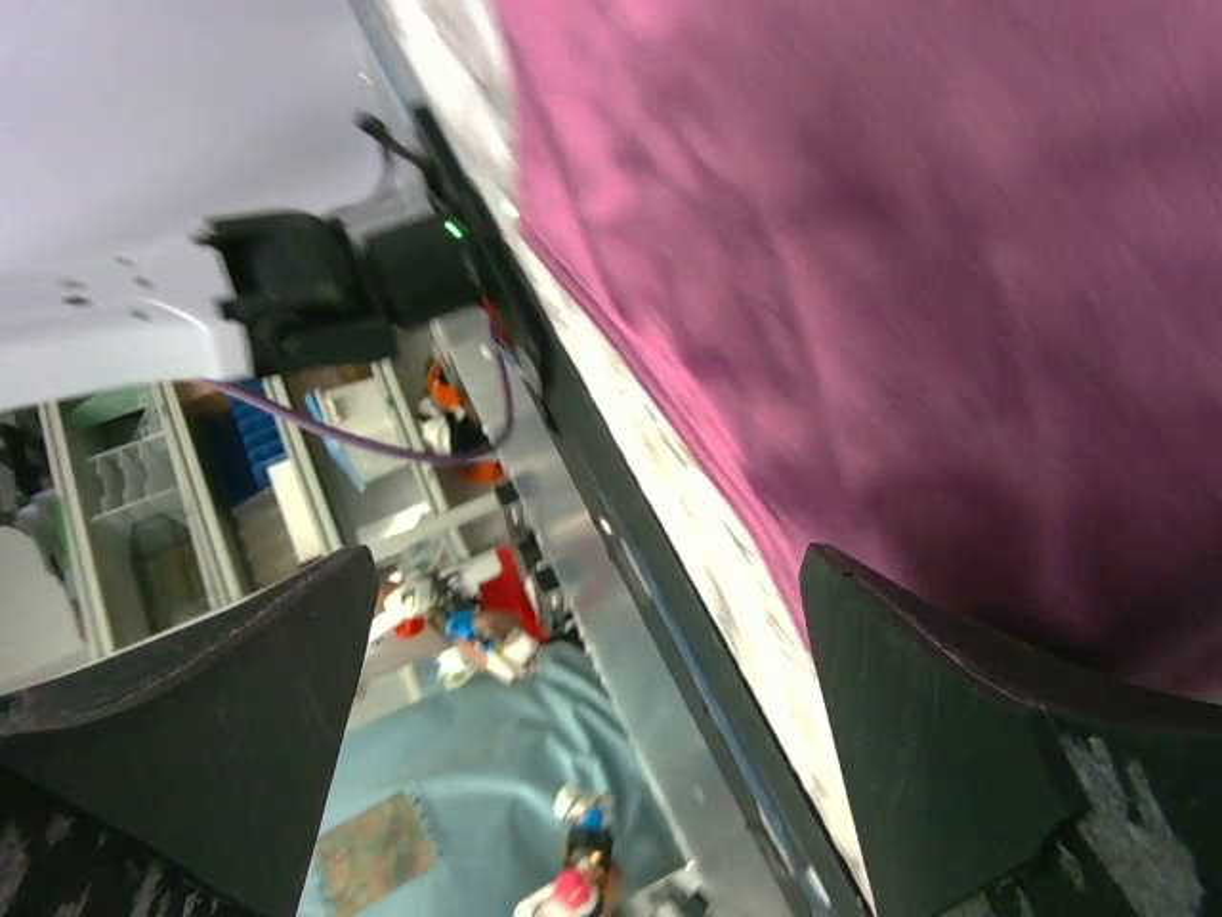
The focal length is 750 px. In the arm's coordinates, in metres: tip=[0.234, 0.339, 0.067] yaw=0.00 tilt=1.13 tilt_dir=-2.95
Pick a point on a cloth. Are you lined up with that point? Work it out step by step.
Cloth: pixel (892, 243)
Spot straight below the gripper: (824, 452)
Error right in the picture ≈ -0.005 m (measured in the arm's xy plane; from this camera angle, the point appears right of the landing spot)
Error up in the picture ≈ 0.055 m
Picture right, in the arm's axes = (cos(yaw), sin(yaw)) = (cos(0.00), sin(0.00)) = (1.000, 0.000)
Picture up, in the arm's axes = (-sin(yaw), cos(yaw)) = (0.000, 1.000)
Move = error right × picture right + error up × picture up = -0.005 × (1.000, 0.000) + 0.055 × (0.000, 1.000) = (-0.005, 0.055) m
Goal = tip + move = (0.234, 0.339) + (-0.005, 0.055) = (0.229, 0.394) m
Distance to move = √((-0.005)² + 0.055²) = 0.055 m
Lined up (within 0.02 m)? 0.055 ≥ 0.02, so no
